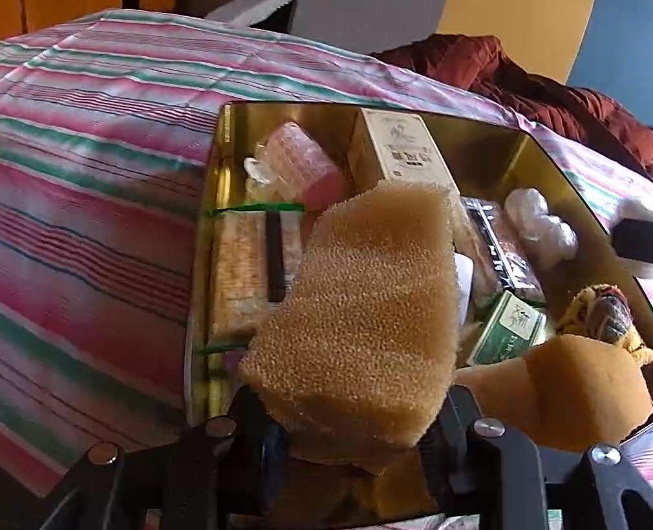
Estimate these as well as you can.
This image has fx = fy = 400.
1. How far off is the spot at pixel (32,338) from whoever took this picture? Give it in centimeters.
18.5
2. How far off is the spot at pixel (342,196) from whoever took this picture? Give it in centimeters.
28.1
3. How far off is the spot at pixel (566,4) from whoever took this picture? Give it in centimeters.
72.2
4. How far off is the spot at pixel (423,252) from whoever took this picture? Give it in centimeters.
9.4
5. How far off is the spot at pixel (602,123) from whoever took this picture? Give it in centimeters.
55.3
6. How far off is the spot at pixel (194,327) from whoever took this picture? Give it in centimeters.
16.1
